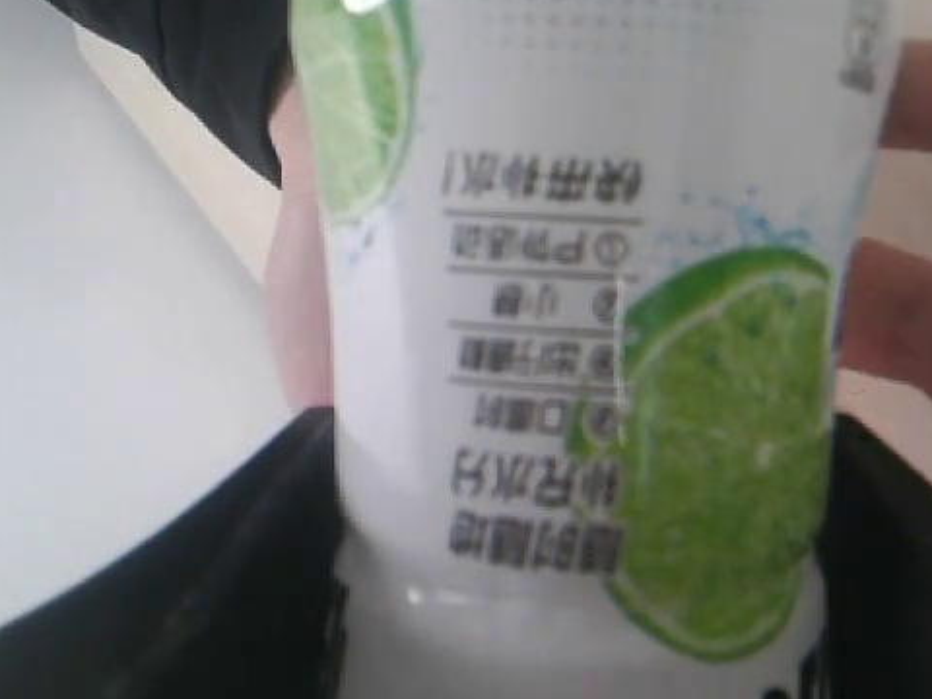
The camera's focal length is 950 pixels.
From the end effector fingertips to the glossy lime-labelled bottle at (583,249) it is 4.7 cm.
